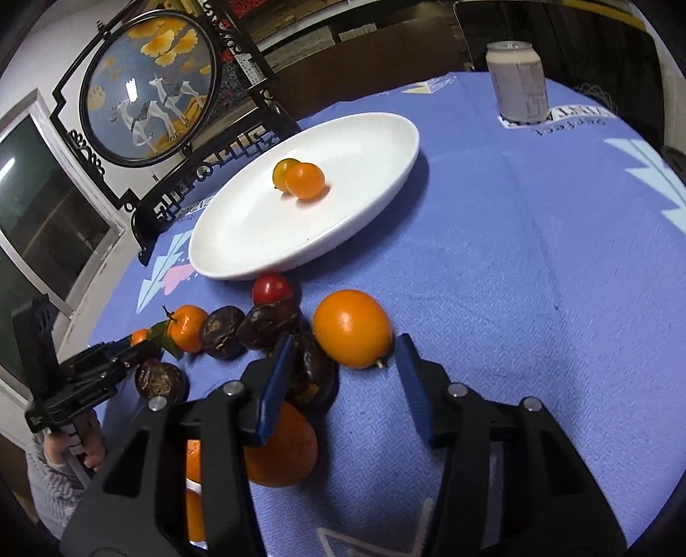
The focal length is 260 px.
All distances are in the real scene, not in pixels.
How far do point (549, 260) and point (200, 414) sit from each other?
17.4cm

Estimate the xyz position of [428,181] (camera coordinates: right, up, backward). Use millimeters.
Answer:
(70, 74, -200)

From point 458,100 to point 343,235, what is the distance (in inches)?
11.68

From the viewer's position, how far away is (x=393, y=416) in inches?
4.16

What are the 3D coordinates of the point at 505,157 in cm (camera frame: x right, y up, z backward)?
(14.0, 9.9, -18.0)

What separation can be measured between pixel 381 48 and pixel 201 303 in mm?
1039

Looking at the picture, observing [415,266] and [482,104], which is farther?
[482,104]

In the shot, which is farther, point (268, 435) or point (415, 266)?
point (415, 266)

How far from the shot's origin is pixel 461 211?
0.164 m

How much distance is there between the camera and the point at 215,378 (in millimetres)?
163

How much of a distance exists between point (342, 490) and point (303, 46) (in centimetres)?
127.4

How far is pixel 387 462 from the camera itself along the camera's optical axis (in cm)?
9.2

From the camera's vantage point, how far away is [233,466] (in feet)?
0.145

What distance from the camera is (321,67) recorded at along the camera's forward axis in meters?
0.834

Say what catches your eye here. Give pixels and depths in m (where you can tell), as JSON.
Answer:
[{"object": "red fruit", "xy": [272, 289], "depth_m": 0.160}, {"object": "can", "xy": [519, 82], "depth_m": 0.164}, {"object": "kumquat", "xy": [352, 328], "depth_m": 0.113}, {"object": "framed screen", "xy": [150, 90]}]

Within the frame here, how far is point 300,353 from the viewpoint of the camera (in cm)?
12.4

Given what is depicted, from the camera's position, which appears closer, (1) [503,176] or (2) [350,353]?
(2) [350,353]

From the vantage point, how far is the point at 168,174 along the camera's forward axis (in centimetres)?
39.2
